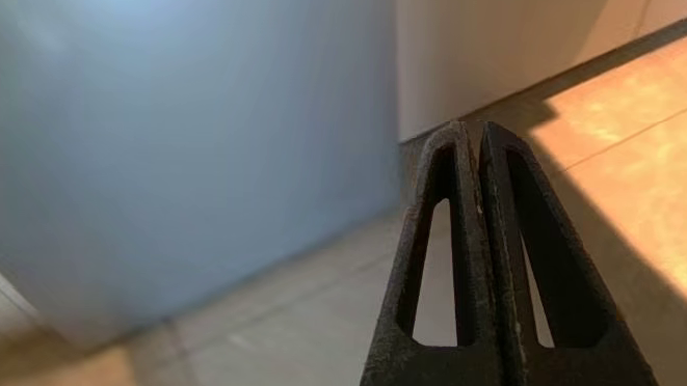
Point x=60, y=194 or point x=141, y=245: which one is nearer the camera? Use a full sentence.
Answer:
Between point x=60, y=194 and point x=141, y=245, the lens is nearest to point x=60, y=194.
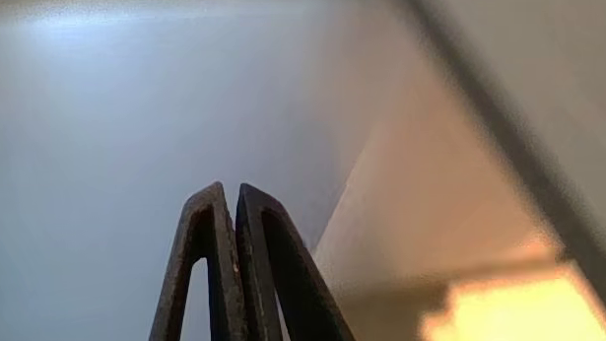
Point x=379, y=249 or point x=318, y=48: which one is nearer the camera? Use a full sentence.
Answer:
Between point x=379, y=249 and point x=318, y=48, the lens is nearest to point x=318, y=48.
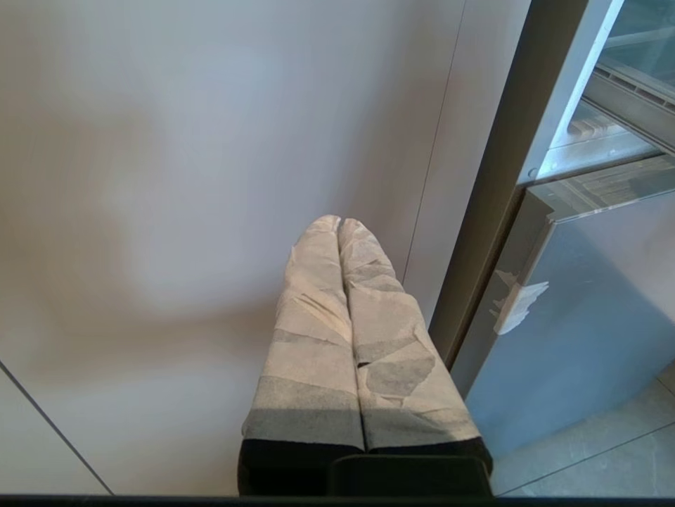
Point x=181, y=108 or point x=323, y=110: which one is nearer the camera? Use a full sentence.
Answer:
Between point x=181, y=108 and point x=323, y=110, the lens is nearest to point x=181, y=108.
